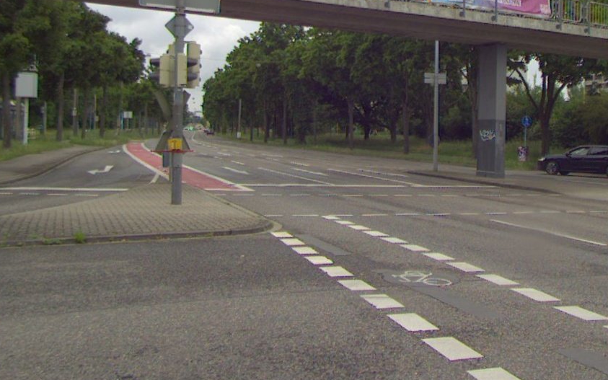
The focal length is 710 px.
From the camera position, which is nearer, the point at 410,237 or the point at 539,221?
the point at 410,237

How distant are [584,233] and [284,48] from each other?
69.4 m

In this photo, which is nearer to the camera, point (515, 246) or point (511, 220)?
point (515, 246)

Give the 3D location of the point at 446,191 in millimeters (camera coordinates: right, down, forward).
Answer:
(3333, 21, 16392)

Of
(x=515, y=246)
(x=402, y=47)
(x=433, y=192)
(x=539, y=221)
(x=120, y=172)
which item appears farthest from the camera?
(x=402, y=47)

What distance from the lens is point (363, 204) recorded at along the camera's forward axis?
12743 mm

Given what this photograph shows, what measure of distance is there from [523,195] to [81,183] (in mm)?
9733

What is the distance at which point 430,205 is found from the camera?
41.8ft

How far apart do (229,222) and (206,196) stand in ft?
11.2

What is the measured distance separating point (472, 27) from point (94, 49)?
3054 cm

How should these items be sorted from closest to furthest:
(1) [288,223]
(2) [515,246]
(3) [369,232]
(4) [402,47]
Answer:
(2) [515,246] < (3) [369,232] < (1) [288,223] < (4) [402,47]

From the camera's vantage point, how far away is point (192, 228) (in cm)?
896

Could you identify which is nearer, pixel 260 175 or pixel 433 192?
pixel 433 192

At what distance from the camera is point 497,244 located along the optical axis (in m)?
8.28

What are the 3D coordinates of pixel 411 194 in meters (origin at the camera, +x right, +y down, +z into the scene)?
(2.29, 0.08, 14.99)

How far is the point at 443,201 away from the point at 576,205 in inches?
106

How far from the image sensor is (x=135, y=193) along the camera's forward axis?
13.0 meters

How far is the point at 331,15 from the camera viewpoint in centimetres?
2344

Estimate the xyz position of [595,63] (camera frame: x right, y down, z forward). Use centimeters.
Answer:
(1625, -675, 3815)

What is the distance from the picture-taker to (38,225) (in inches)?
357

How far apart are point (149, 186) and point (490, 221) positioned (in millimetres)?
7131

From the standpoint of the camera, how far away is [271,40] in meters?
79.2

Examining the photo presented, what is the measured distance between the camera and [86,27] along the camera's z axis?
48648mm
